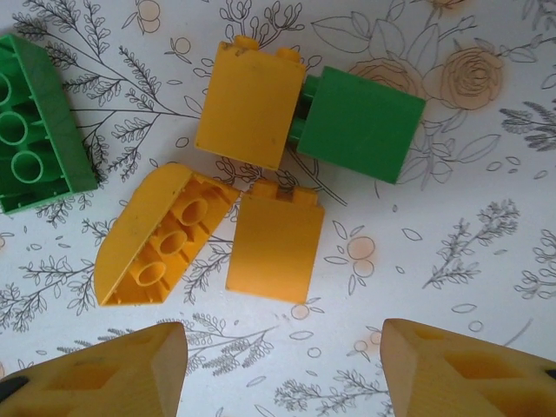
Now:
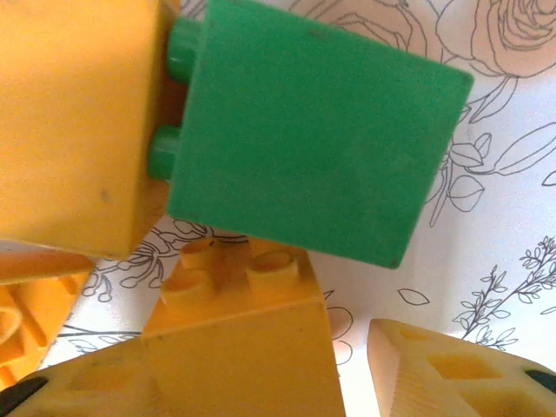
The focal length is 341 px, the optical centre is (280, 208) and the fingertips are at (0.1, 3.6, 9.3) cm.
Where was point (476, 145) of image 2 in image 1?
[446, 145]
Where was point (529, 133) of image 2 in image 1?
[476, 139]
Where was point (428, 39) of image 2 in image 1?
[417, 89]
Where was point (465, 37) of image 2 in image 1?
[437, 88]
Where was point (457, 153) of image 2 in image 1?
[435, 148]
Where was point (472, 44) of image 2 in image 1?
[441, 92]
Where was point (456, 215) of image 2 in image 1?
[436, 184]
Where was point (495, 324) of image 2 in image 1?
[464, 258]
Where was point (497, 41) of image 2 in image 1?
[454, 91]
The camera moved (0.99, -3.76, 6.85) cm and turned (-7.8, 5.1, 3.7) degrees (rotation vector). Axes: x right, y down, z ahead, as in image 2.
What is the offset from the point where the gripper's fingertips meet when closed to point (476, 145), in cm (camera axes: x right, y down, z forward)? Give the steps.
Match in image 1: (446, 145)
Lens distortion: small
With the camera's turn undone = (446, 145) rotated by (7.8, -5.1, -3.7) degrees = (409, 89)
Disparity in x = 409 − 476 = -67 px
Pixels from centre = 409 − 280 = 129 px
Depth = (focal length × move right − pixels from centre × move ahead) / disparity = (341 × 0.99 − 129 × 6.85) / (-67) = (337.59 − 883.65) / (-67) = -546.06 / (-67) = 8.2 cm
Right of the camera = (x − centre x) × depth / focal length = (476 − 280) × 8.2 / 341 = 4.7 cm
Down from the camera = (y − centre y) × depth / focal length = (145 − 208) × 8.2 / 341 = -1.5 cm
From the fingertips = (right, down, depth) − fingertips = (4.7, -1.5, 8.2) − (0.1, 3.6, 9.3) = (4.6, -5.1, -1.1) cm
Between the fingers? no
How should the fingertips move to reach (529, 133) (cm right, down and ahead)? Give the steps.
Match in image 1: (476, 139)
Lens distortion: small
With the camera's turn undone = (476, 139) rotated by (7.8, -5.1, -3.7) degrees = (438, 82)
Disparity in x = 438 − 529 = -91 px
Pixels from centre = 438 − 280 = 158 px
Depth = (focal length × move right − pixels from centre × move ahead) / disparity = (341 × 0.99 − 158 × 6.85) / (-91) = (337.59 − 1082.3) / (-91) = -744.71 / (-91) = 8.2 cm
Right of the camera = (x − centre x) × depth / focal length = (529 − 280) × 8.2 / 341 = 6.0 cm
Down from the camera = (y − centre y) × depth / focal length = (133 − 208) × 8.2 / 341 = -1.8 cm
From the fingertips = (right, down, depth) − fingertips = (6.0, -1.8, 8.2) − (0.1, 3.6, 9.3) = (5.9, -5.4, -1.1) cm
Between the fingers? no
